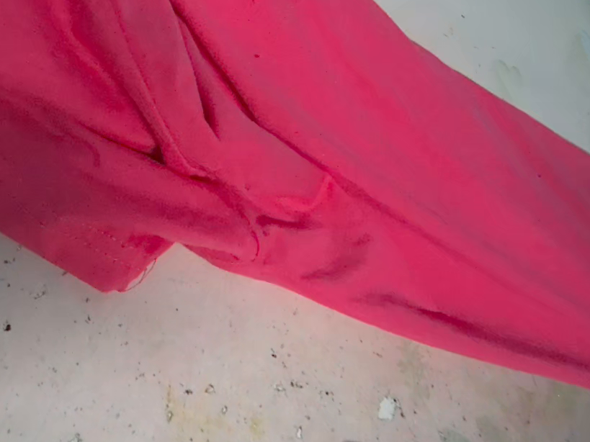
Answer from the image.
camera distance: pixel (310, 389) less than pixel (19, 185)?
no
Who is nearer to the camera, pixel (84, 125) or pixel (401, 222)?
pixel (84, 125)
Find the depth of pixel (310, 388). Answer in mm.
268
